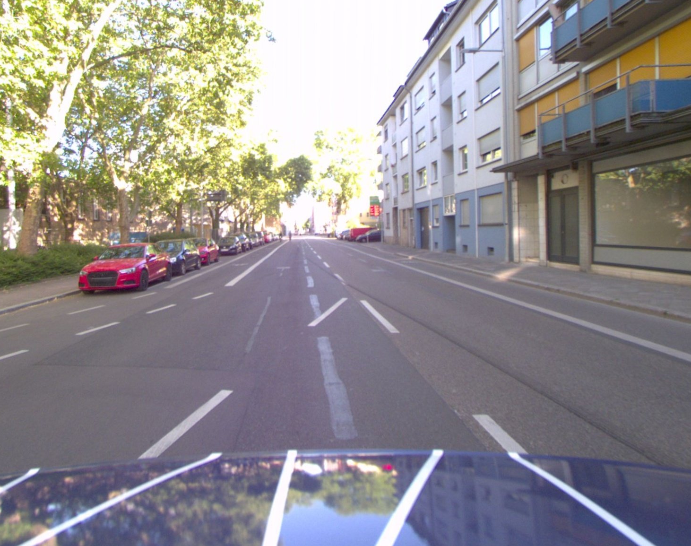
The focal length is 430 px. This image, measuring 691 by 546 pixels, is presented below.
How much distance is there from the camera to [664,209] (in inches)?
549

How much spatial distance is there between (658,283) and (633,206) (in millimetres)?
3259

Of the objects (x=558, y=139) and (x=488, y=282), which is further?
(x=488, y=282)

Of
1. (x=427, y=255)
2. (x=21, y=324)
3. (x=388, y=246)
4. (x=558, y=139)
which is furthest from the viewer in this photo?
(x=388, y=246)

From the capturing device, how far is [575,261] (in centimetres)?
1465

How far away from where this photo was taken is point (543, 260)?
16.4 metres

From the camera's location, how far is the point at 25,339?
7.01 m

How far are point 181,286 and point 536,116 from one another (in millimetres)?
14058

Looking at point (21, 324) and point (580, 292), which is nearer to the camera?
point (21, 324)

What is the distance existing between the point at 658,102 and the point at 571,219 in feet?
18.0

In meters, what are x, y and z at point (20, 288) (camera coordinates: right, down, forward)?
(-10.13, 0.47, 12.24)

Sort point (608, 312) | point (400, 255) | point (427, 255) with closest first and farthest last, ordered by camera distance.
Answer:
1. point (608, 312)
2. point (427, 255)
3. point (400, 255)

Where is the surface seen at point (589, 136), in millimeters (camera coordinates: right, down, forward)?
(5947, -3461, 11306)

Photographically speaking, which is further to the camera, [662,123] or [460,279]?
[460,279]

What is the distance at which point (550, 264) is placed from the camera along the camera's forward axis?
16.1 m

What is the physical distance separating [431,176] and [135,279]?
70.7ft

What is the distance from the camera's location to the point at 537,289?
40.8 feet

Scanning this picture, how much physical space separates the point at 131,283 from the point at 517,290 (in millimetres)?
10821

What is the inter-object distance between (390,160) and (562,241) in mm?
27306

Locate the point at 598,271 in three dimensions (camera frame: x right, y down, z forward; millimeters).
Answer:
(7239, -139, 13701)

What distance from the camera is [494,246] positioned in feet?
66.3

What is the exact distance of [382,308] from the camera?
9.48 meters

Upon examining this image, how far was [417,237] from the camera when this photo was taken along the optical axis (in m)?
33.0
